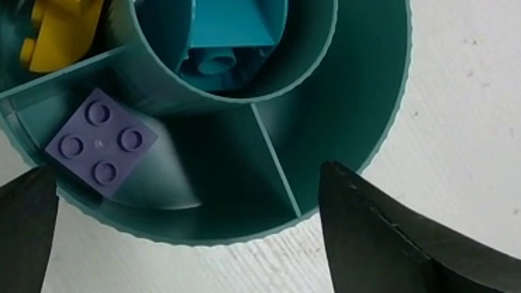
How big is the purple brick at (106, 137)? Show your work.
Actual size: about 3.1 cm
Endpoints: (77, 175), (127, 110)
Size in the image = sqrt((127 - 77)^2 + (175 - 110)^2) = 82 px
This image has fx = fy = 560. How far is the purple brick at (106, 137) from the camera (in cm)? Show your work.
Depth = focal length * actual size / size in the image = 560 * 3.1 / 82 = 21.2 cm
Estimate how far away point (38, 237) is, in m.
0.13
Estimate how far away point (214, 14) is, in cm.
16.9
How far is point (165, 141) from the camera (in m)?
0.26
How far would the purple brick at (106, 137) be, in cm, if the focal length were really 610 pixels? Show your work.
Depth = focal length * actual size / size in the image = 610 * 3.1 / 82 = 23.1 cm
